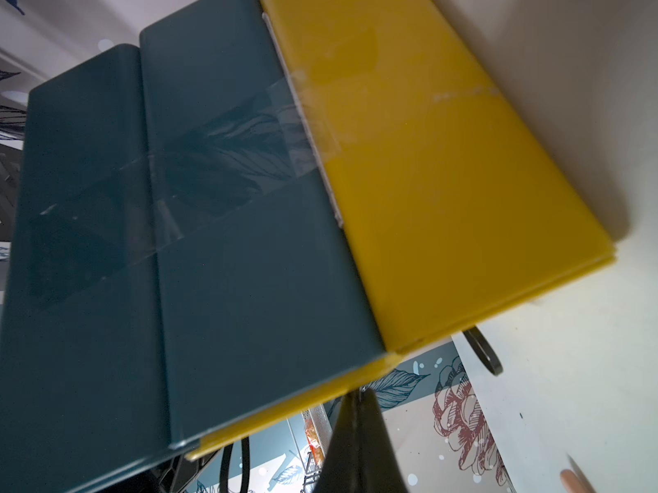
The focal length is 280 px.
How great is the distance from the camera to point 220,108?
0.422 feet

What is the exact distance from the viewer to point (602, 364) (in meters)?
0.101

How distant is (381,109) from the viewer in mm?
99

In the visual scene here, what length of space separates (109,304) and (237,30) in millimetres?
132

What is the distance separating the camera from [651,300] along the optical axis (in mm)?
69

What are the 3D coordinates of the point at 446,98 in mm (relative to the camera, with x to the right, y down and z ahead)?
(41, -48, 92)

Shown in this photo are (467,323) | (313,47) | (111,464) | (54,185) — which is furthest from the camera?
(54,185)

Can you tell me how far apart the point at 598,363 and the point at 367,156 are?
4.85 inches

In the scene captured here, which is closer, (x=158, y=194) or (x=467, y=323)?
(x=467, y=323)

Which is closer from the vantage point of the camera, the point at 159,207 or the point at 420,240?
the point at 420,240

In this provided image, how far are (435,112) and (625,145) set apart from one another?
52mm

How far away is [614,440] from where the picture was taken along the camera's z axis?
112 mm

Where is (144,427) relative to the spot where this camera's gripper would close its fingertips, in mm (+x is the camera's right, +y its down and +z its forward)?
(-69, 5, 1)

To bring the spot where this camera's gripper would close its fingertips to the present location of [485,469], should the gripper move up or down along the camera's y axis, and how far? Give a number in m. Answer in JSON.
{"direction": "down", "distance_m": 0.404}

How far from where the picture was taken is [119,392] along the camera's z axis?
0.102 meters

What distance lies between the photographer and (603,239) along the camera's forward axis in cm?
6.8

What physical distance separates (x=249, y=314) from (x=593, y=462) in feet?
0.637

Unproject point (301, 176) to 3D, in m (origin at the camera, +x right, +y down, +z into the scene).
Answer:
(-0.009, -0.024, 0.104)

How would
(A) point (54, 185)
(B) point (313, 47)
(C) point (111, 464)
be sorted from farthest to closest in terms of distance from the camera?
1. (A) point (54, 185)
2. (B) point (313, 47)
3. (C) point (111, 464)

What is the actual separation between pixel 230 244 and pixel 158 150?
6.3 cm

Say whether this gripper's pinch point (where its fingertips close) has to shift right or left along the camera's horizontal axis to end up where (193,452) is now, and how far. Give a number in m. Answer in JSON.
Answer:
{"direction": "left", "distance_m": 0.052}

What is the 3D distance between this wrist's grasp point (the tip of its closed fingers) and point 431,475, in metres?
0.699

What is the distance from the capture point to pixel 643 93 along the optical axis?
51 mm

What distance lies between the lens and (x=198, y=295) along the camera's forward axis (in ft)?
0.339

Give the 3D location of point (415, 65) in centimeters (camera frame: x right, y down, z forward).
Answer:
(3.3, -6.3, 10.0)

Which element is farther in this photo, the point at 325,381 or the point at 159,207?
the point at 159,207

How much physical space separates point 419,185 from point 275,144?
0.059m
